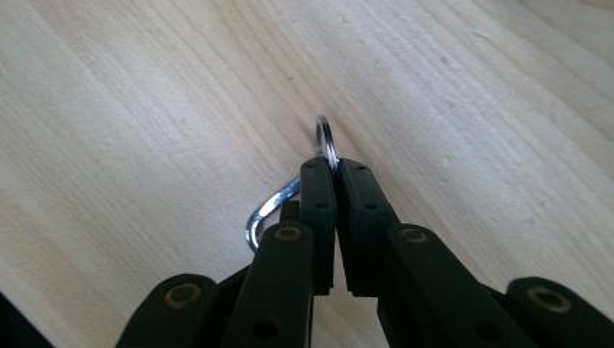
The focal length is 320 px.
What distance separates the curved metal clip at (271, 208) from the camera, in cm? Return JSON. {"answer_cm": 12.4}
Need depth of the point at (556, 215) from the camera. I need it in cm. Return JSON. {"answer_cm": 12.3}
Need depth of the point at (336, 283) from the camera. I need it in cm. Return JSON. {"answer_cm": 12.6}
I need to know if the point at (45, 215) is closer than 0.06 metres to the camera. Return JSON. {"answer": false}
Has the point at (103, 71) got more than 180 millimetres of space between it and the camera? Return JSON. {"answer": false}
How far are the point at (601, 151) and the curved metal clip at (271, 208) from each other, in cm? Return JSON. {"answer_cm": 12.9}
